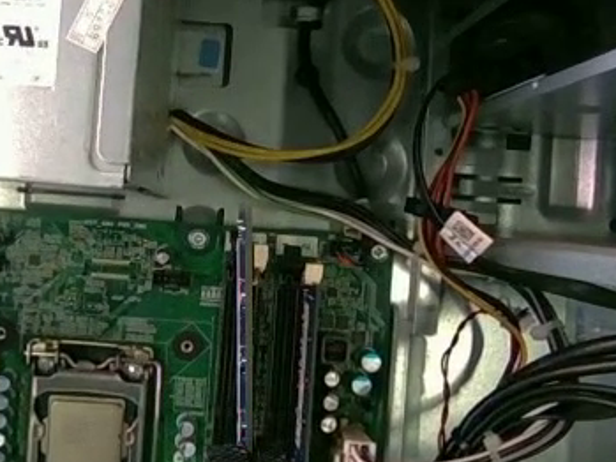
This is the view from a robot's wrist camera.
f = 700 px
distance from the spot at pixel <359, 207> to the processor socket seen at <82, 436> (inches):
6
lens-to-processor socket seen at <82, 436> distance (inches):
11
the spot at pixel <209, 178> camera range (inches):
11
the spot at pixel <209, 178> ↔ the spot at pixel <105, 277> distance (inches):
2
farther from viewpoint the spot at pixel <611, 362> vs the spot at pixel <105, 277>:
spot at pixel <105, 277>
point-to-point distance the spot at pixel <611, 362>–the spot at pixel <408, 193> (inches):
4
the spot at pixel <542, 157> range from camera (inches):
12
sensor-to-spot at pixel <359, 207> distance (inches):
11
